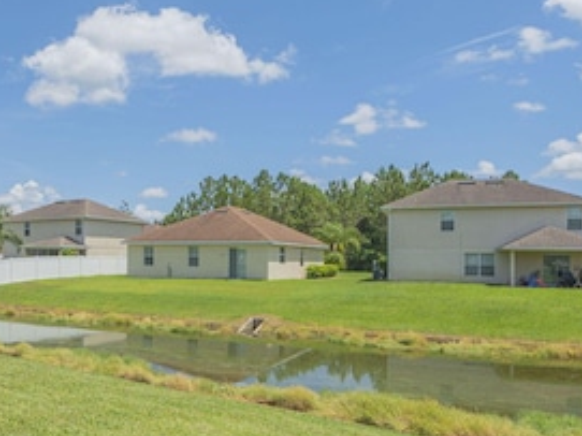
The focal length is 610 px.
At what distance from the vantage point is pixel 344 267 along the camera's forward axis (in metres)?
44.6

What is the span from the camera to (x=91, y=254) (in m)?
41.5

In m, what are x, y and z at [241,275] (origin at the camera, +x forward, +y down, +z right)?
(33.53, 3.25, -2.88)

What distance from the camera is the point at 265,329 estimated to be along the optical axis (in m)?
20.4

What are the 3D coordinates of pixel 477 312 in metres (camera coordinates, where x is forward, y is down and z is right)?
(22.35, 3.35, 6.25)

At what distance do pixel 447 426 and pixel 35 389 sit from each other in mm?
5276

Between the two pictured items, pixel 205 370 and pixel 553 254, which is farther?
pixel 553 254

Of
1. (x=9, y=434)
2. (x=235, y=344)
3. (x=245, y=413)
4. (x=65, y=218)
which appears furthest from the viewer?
(x=65, y=218)

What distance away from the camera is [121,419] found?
19.0 feet

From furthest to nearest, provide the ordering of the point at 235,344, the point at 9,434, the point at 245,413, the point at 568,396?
the point at 235,344
the point at 568,396
the point at 245,413
the point at 9,434

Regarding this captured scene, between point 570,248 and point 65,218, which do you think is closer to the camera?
point 570,248

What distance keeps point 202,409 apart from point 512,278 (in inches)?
1013

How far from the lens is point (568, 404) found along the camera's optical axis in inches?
500

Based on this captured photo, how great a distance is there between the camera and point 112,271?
37.8 metres

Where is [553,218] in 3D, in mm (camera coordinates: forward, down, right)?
(31391, 145, 12005)

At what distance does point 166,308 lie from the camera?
23401 mm

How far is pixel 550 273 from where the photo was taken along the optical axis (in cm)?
3068

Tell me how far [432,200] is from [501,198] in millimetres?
3090

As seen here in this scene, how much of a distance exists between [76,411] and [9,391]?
3.69 ft

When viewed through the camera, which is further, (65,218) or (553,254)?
(65,218)

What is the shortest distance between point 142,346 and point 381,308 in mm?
9293

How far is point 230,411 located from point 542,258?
26.9 m

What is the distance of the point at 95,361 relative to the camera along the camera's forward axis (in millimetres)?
11606
